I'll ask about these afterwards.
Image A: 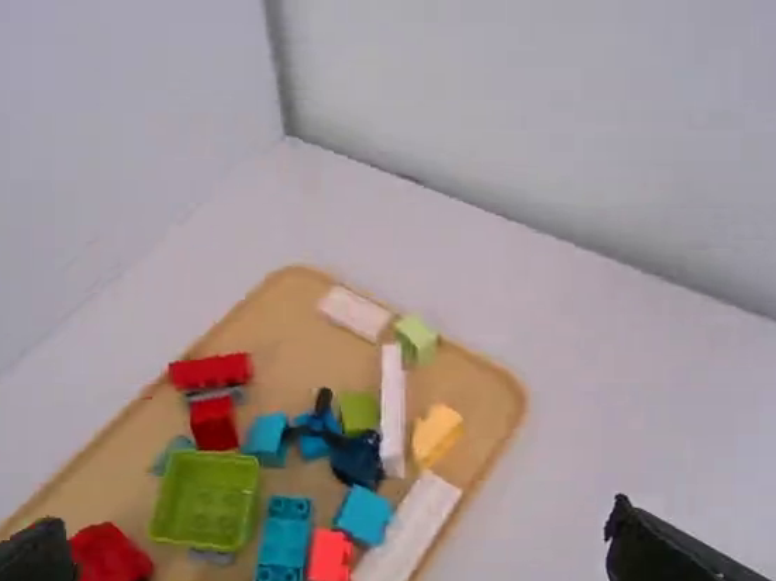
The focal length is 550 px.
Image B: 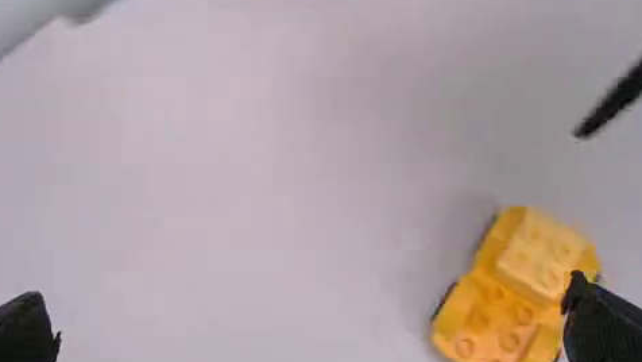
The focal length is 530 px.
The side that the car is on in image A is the left.
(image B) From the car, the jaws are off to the left as seen in the photo.
